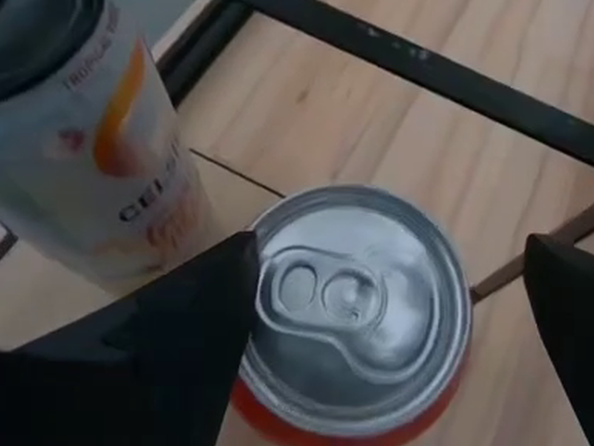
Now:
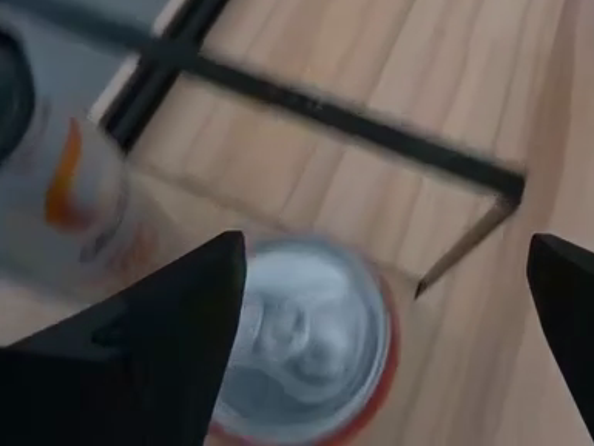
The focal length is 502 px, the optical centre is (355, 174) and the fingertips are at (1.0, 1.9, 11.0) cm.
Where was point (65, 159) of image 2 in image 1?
[124, 85]
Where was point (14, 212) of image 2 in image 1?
[62, 134]
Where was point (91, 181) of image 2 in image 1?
[147, 120]
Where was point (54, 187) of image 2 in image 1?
[110, 114]
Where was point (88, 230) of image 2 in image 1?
[137, 178]
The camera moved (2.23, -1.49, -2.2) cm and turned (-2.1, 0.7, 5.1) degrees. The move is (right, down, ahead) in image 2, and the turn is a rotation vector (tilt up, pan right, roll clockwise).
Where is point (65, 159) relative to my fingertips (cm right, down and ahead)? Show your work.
Same point in image 1: (124, 85)
Lens distortion: small
Without the rotation = (124, 85) rotated by (2.1, -0.7, -5.1) degrees = (107, 87)
Shift in y = 87 − 159 = -72 px
Pixels from centre = 87 − 174 = -87 px
Depth = (focal length × move down − pixels from centre × move ahead) / shift = (502 × (-1.49) − (-87) × (-2.2)) / (-72) = (-747.98 − 191.4) / (-72) = -939.38 / (-72) = 13.0 cm
Right of the camera = (x − centre x) × depth / focal length = (65 − 355) × 13.0 / 502 = -7.5 cm
Down from the camera = (y − centre y) × depth / focal length = (159 − 174) × 13.0 / 502 = -0.4 cm
From the fingertips = (right, down, depth) − fingertips = (-7.5, -0.4, 13.0) − (1.0, 1.9, 11.0) = (-8.5, -2.3, 2.0) cm
Would the fingertips close on that exact spot? no
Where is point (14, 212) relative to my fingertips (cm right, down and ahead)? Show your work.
Same point in image 1: (62, 134)
Lens distortion: small
Without the rotation = (62, 134) rotated by (2.1, -0.7, -5.1) degrees = (50, 142)
Shift in y = 142 − 212 = -70 px
Pixels from centre = 142 − 174 = -32 px
Depth = (focal length × move down − pixels from centre × move ahead) / shift = (502 × (-1.49) − (-32) × (-2.2)) / (-70) = (-747.98 − 70.4) / (-70) = -818.38 / (-70) = 11.7 cm
Right of the camera = (x − centre x) × depth / focal length = (14 − 355) × 11.7 / 502 = -7.9 cm
Down from the camera = (y − centre y) × depth / focal length = (212 − 174) × 11.7 / 502 = 0.9 cm
From the fingertips = (right, down, depth) − fingertips = (-7.9, 0.9, 11.7) − (1.0, 1.9, 11.0) = (-8.9, -1.0, 0.7) cm
Would the fingertips close on that exact spot? no
